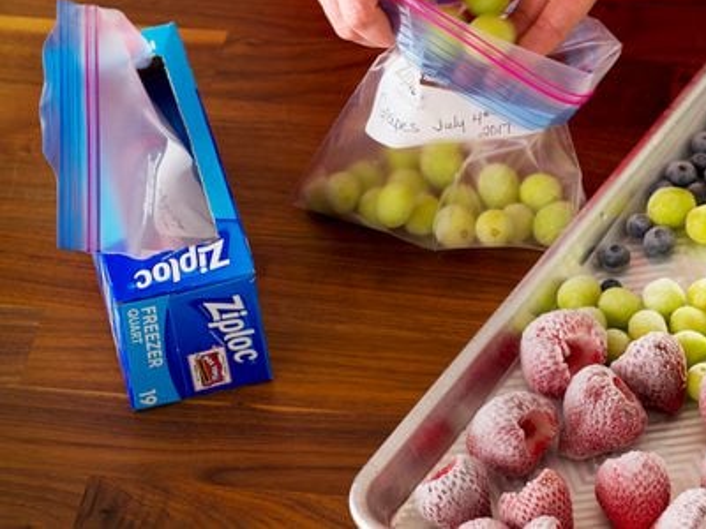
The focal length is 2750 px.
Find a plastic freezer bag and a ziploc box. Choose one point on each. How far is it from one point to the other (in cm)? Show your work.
Plastic freezer bag: at (459, 133), depth ≈ 137.6 cm
Ziploc box: at (193, 283), depth ≈ 126.4 cm
Offset in the image plane ≈ 13.6 cm
Depth offset = 137.6 − 126.4 = 11.2 cm
Straight-line distance = √(offset in the image plane² + depth offset²) = √(13.6² + 11.2²) = 17.6 cm
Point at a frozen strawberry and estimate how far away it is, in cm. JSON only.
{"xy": [599, 415], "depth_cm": 126.3}
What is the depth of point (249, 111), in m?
1.472
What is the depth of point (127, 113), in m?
1.345
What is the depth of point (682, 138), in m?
1.428
